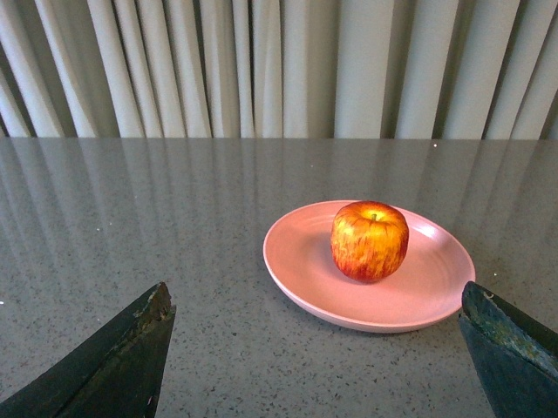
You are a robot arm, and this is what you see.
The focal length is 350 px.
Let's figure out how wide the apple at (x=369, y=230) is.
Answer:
2.6 in
